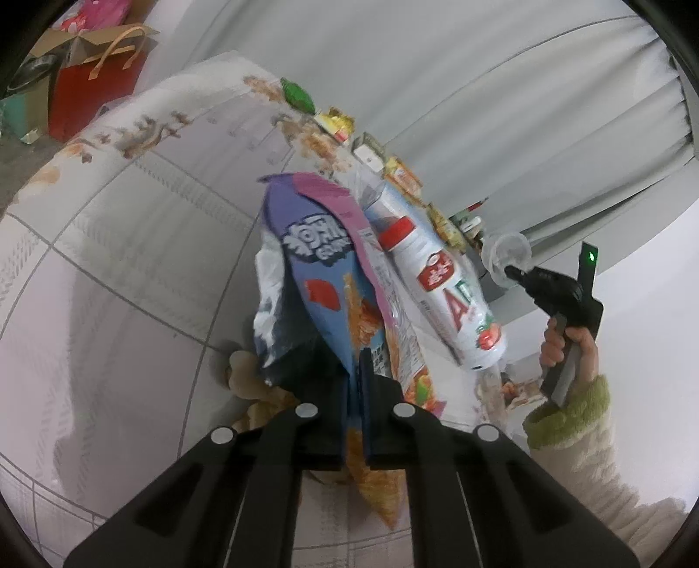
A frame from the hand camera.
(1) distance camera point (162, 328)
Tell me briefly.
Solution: I'd estimate 10.4 cm.
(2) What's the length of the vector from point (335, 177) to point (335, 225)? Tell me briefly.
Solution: 20.8 cm or so.
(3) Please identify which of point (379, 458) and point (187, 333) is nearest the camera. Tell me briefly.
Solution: Point (379, 458) is nearer the lens.
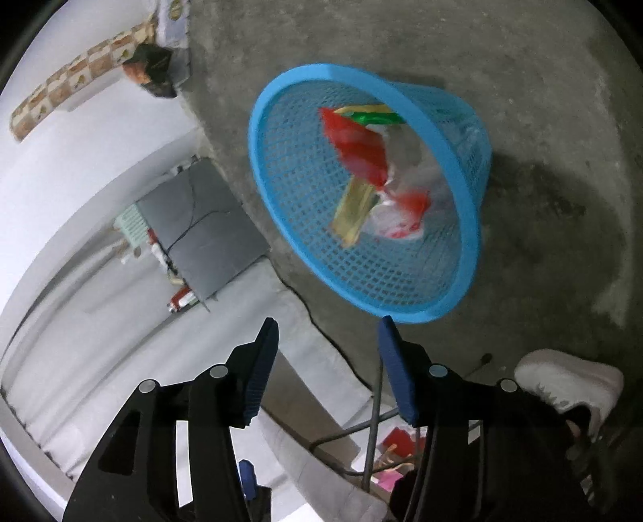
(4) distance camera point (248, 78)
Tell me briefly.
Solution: I'd estimate 42.0 cm.
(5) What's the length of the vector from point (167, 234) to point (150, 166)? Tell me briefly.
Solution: 32.8 cm or so.
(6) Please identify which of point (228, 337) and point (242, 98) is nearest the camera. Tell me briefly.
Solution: Point (242, 98) is nearer the lens.
